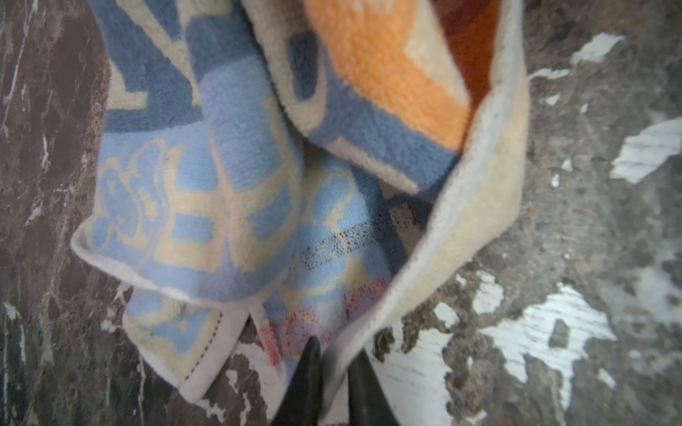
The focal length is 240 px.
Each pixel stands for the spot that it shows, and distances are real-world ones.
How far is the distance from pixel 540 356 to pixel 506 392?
0.018 metres

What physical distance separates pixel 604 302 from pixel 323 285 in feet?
0.343

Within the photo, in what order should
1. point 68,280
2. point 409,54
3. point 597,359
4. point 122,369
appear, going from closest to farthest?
1. point 409,54
2. point 597,359
3. point 122,369
4. point 68,280

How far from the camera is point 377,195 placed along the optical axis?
0.355 feet

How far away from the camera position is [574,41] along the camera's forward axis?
0.090 metres

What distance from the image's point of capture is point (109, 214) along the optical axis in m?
0.122

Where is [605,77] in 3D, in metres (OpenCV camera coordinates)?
(0.100, -0.046, 0.087)

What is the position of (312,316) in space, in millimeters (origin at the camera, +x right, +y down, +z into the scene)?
(-9, 46, 114)

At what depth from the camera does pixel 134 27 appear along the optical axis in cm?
9.5

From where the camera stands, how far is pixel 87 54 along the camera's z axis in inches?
7.41

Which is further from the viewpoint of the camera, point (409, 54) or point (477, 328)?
point (477, 328)

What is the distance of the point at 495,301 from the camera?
9.4cm

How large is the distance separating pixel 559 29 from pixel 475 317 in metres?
0.110

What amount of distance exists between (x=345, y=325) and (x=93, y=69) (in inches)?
10.02

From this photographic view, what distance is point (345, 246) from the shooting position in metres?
0.111

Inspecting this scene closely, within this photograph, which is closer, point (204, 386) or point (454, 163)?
point (454, 163)

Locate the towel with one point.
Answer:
[240,166]

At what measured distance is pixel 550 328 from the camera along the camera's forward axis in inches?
3.49
